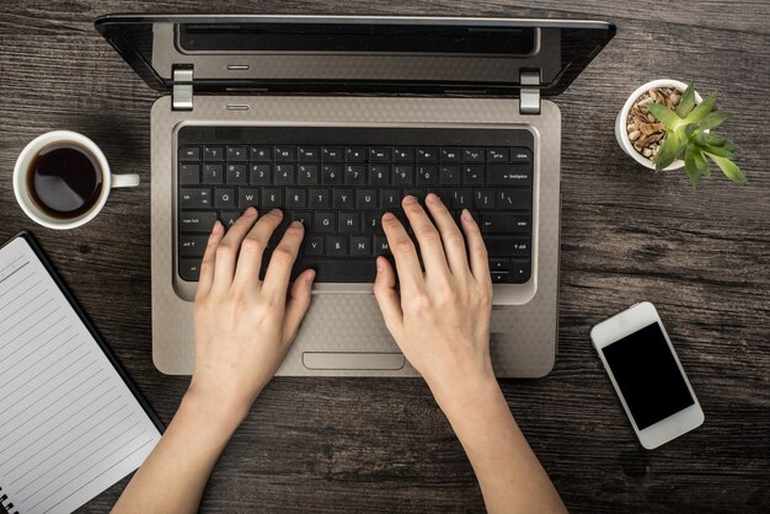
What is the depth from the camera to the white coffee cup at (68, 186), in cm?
67.5
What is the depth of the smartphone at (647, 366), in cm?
73.9
